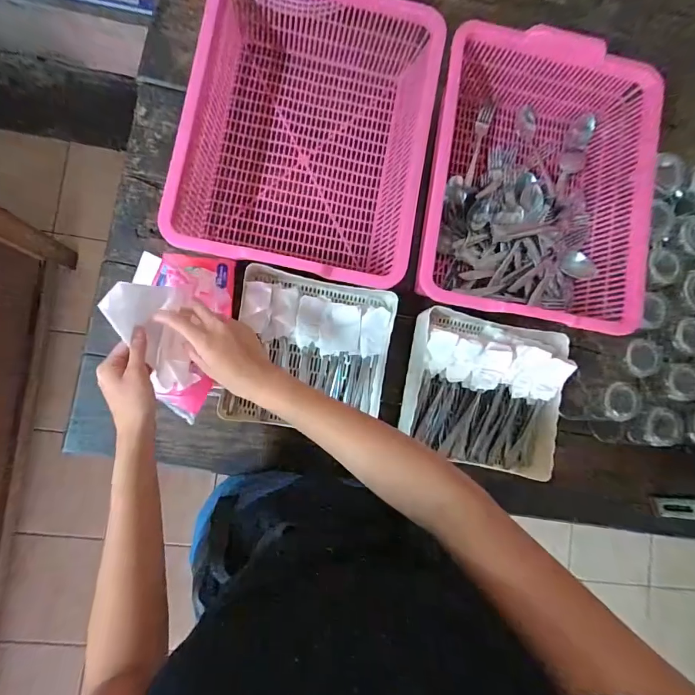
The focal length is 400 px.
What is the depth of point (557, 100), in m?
0.513
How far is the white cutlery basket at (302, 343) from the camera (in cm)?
56.1
